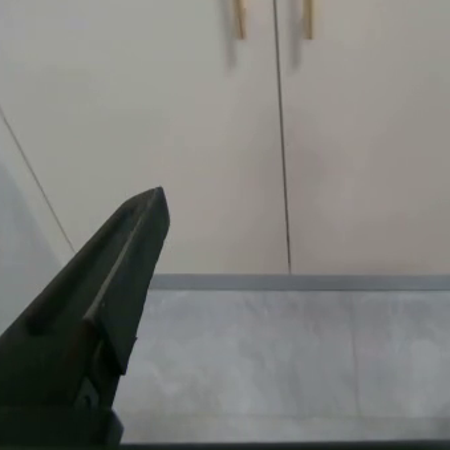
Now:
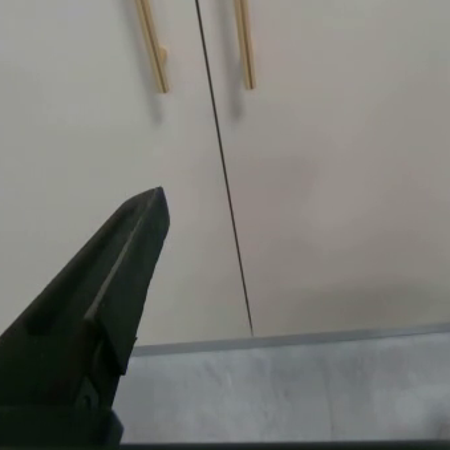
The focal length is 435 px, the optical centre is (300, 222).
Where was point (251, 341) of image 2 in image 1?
[288, 279]
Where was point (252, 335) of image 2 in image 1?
[290, 272]
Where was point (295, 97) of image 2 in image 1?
[344, 49]
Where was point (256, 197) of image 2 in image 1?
[305, 137]
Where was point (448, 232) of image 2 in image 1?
out of view
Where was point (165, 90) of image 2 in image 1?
[241, 38]
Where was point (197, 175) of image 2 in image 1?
[258, 115]
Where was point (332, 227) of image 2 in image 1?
[367, 170]
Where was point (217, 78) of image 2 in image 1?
[283, 30]
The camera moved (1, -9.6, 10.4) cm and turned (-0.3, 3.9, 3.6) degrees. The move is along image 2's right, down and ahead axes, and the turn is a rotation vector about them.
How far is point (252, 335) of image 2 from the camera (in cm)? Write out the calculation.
Same point in image 1: (290, 272)
Lens distortion: small
With the camera's turn undone = (290, 272) rotated by (0.3, -3.9, -3.6) degrees = (263, 271)
Disparity in y = 271 - 335 = -64 px
Pixels from centre = 271 - 222 = 49 px
Depth = (focal length * move down - pixels from centre * move ahead) / disparity = (435 * (-9.6) - 49 * 10.4) / (-64) = (-4176 - 509.6) / (-64) = -4685.6 / (-64) = 73.2 cm
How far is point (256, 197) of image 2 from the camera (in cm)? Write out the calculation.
Same point in image 1: (305, 137)
Lens distortion: small
With the camera's turn undone = (305, 137) rotated by (0.3, -3.9, -3.6) degrees = (270, 135)
Disparity in y = 135 - 197 = -62 px
Pixels from centre = 135 - 222 = -87 px
Depth = (focal length * move down - pixels from centre * move ahead) / disparity = (435 * (-9.6) - (-87) * 10.4) / (-62) = (-4176 - (-904.8)) / (-62) = -3271.2 / (-62) = 52.8 cm
